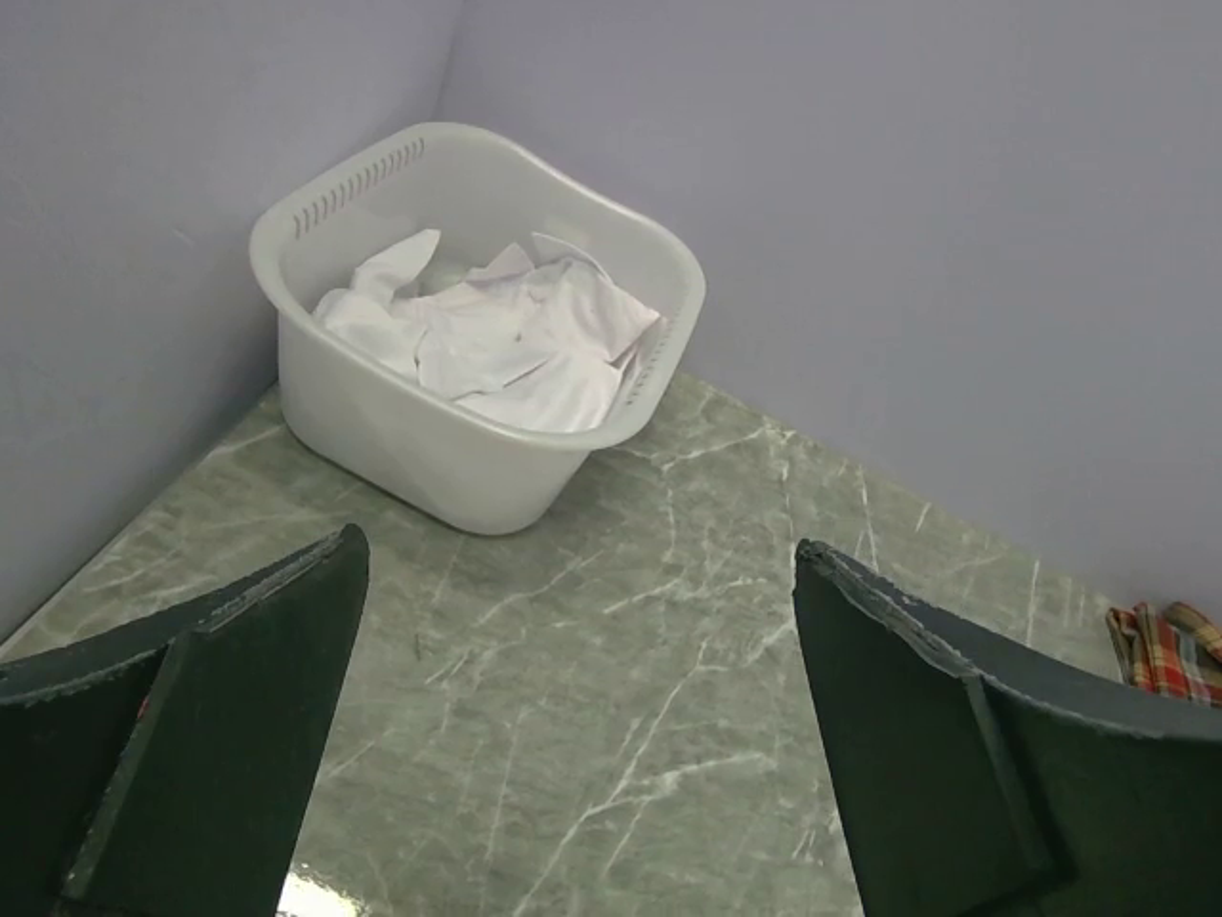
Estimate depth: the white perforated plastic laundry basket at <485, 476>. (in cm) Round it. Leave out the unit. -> 51
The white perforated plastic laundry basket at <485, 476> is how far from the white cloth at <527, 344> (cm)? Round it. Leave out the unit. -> 21
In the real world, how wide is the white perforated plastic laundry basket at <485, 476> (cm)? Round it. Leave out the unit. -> 29
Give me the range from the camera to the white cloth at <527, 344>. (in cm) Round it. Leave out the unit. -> 68
